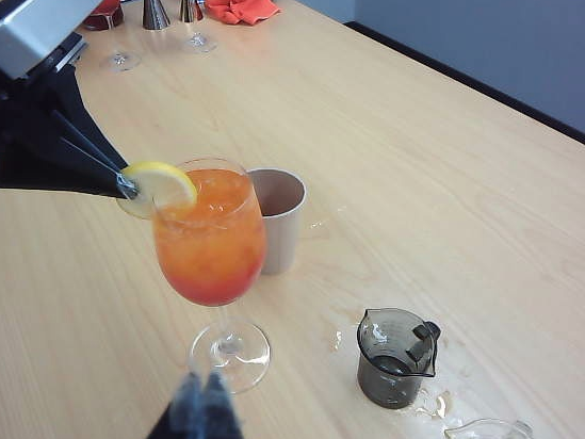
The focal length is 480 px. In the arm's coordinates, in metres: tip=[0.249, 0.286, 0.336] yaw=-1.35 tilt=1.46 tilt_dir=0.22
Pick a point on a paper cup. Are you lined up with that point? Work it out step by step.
Paper cup: at (280, 190)
Where the gripper would land if lowered straight down: below the picture
Gap right in the picture ≈ 0.027 m
Gap up in the picture ≈ 0.343 m
Picture right, in the arm's axes = (cos(yaw), sin(yaw)) = (cos(-1.35), sin(-1.35)) = (0.219, -0.976)
Picture up, in the arm's axes = (-sin(yaw), cos(yaw)) = (0.976, 0.219)
Move = gap right × picture right + gap up × picture up = 0.027 × (0.219, -0.976) + 0.343 × (0.976, 0.219) = (0.341, 0.049) m
Target = tip + move = (0.249, 0.286) + (0.341, 0.049) = (0.590, 0.335) m
Distance to move = √(0.341² + 0.049²) = 0.345 m
Lined up (within 0.02 m)? 0.345 ≥ 0.02, so no
